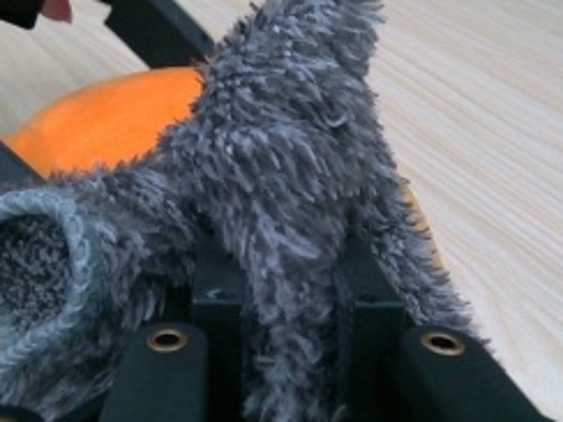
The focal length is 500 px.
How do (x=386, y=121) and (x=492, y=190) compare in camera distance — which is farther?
(x=386, y=121)

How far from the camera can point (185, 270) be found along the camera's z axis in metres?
0.087

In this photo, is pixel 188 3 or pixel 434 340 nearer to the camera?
pixel 434 340

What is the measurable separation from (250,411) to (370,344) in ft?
0.068

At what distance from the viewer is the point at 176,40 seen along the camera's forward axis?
0.160m

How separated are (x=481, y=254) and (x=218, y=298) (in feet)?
0.638

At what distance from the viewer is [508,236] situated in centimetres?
25.0

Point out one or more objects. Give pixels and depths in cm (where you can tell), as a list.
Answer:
- orange ball (107, 121)
- cloth (280, 144): 8.1 cm

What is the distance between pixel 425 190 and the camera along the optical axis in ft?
0.862

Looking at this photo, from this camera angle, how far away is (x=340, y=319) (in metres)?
0.080

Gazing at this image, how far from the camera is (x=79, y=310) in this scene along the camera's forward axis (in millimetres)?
80

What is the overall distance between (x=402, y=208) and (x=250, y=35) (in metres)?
0.044

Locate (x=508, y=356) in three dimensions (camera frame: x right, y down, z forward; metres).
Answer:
(0.089, 0.058, 0.207)

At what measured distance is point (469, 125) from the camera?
302 millimetres

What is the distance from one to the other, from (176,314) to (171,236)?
0.014m

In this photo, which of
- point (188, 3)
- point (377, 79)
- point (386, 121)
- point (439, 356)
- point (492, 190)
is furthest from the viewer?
point (188, 3)

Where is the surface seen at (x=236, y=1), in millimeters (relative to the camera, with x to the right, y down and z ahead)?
(-34, -154, 369)

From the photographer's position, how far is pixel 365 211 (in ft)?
0.313
